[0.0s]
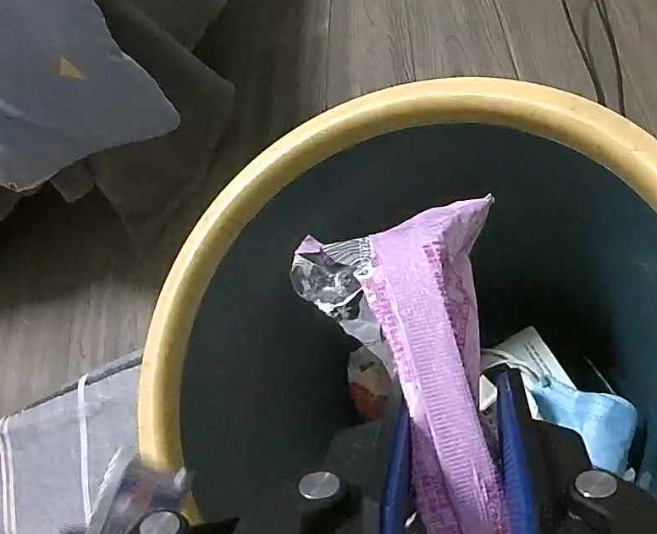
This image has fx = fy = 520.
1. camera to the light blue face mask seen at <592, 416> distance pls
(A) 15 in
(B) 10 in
B
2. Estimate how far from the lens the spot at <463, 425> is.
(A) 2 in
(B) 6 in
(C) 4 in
C
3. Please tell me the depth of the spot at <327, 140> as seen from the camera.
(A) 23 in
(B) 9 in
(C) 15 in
B
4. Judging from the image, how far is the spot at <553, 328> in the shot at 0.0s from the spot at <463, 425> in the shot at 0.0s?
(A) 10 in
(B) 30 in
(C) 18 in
A
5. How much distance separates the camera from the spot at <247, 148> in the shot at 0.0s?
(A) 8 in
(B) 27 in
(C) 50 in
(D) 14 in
B
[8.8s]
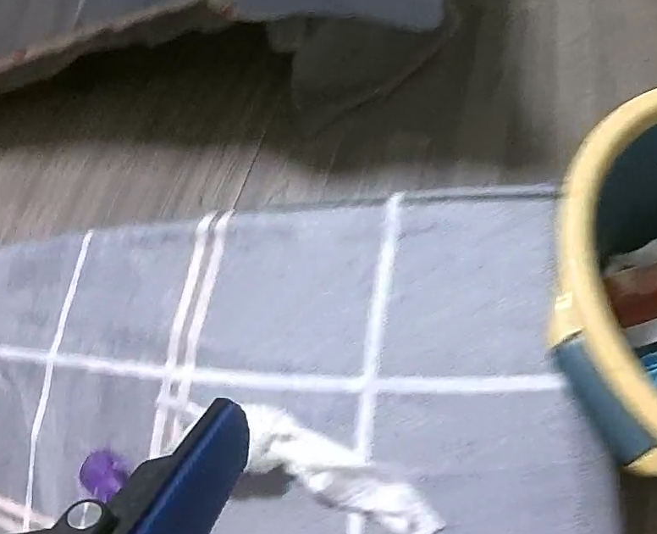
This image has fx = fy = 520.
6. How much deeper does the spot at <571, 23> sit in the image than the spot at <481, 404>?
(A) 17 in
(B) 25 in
A
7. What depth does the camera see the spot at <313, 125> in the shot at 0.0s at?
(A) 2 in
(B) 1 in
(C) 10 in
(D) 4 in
C
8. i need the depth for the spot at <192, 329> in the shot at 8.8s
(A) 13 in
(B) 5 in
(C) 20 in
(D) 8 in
A
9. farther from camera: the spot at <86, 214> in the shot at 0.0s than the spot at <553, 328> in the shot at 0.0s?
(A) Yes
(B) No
A
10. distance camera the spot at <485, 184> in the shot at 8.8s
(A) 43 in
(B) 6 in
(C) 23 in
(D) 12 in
C
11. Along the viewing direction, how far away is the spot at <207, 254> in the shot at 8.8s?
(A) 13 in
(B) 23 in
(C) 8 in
A
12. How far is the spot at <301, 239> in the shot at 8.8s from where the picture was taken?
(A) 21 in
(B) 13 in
B
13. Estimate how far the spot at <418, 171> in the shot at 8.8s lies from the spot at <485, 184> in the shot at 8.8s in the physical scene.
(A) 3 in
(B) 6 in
A
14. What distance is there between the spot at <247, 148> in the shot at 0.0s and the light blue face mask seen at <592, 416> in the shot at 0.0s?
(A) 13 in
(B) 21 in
B
